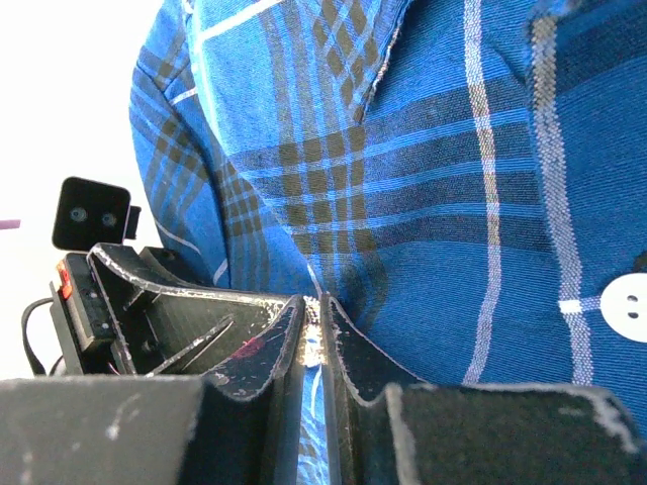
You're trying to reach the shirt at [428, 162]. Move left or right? right
